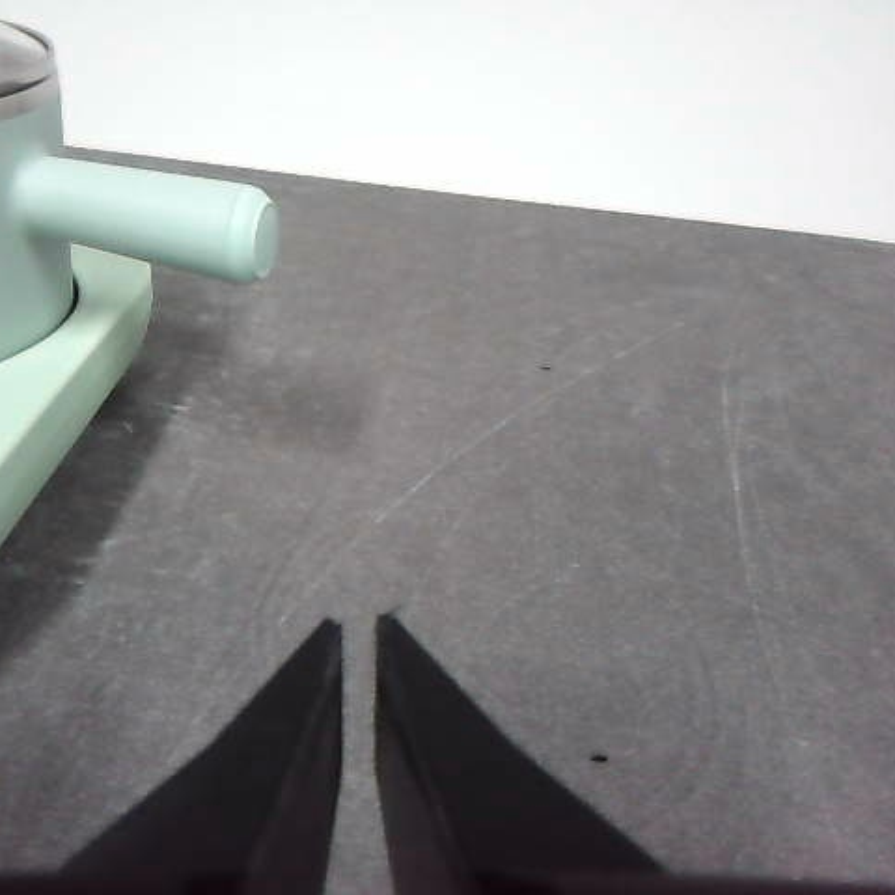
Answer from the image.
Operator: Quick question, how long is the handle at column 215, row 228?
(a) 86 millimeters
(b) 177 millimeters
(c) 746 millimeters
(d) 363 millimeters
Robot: a
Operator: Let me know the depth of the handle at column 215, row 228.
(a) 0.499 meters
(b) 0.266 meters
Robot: b
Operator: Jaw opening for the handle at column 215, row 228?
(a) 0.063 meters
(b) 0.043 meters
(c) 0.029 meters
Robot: c
